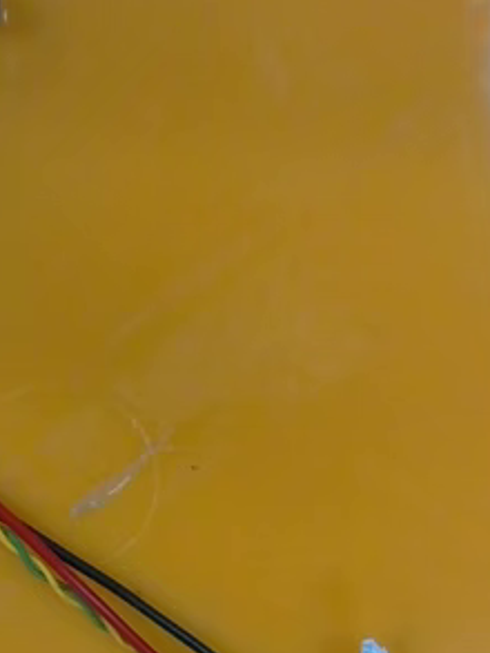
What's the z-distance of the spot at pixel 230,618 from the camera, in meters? 0.146 meters
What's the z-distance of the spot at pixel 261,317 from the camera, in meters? 0.142 meters
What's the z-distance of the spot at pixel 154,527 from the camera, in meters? 0.144 meters
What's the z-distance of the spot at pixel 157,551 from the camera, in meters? 0.144 meters
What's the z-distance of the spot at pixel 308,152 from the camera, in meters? 0.139 meters
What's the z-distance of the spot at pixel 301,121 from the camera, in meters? 0.139 meters
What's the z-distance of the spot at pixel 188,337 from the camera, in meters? 0.141 meters
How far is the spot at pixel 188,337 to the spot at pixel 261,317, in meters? 0.012 meters
